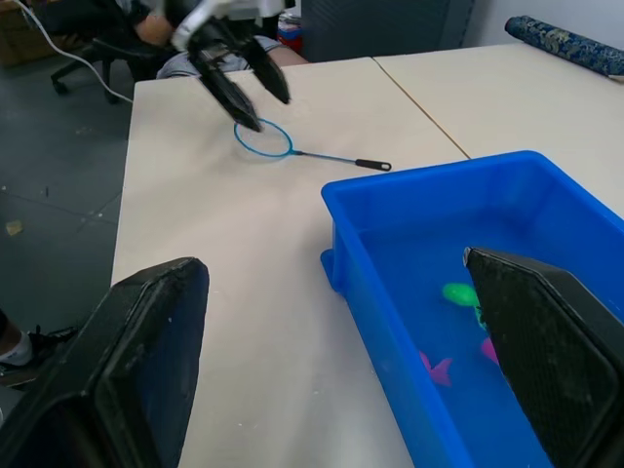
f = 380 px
deeper object, the surface at (168, 312) vs the surface at (332, 326) - The surface at (332, 326)
camera range gap the surface at (127, 230) over the surface at (391, 409) - 0.122 metres
distance camera to the surface at (591, 207) - 0.274 metres
measured distance the surface at (332, 326) to the surface at (275, 402) - 0.070 metres
the surface at (156, 253) depth beyond the surface at (275, 402) - 0.094 metres
